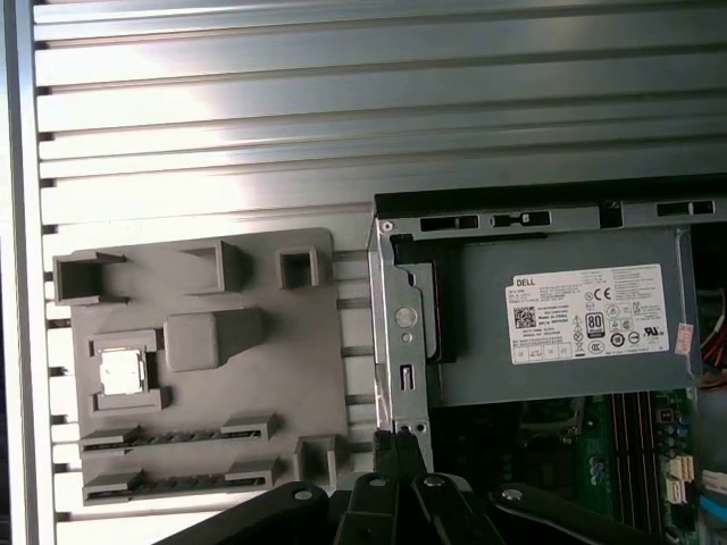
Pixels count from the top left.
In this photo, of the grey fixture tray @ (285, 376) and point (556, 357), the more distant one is the grey fixture tray @ (285, 376).
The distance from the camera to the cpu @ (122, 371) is 353 mm.
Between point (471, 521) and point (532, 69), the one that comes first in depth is point (471, 521).
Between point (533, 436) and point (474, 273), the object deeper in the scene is point (533, 436).
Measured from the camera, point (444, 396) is 215 mm away.
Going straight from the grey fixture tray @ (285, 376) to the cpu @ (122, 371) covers 128 mm.
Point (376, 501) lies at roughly 101 mm from the camera.
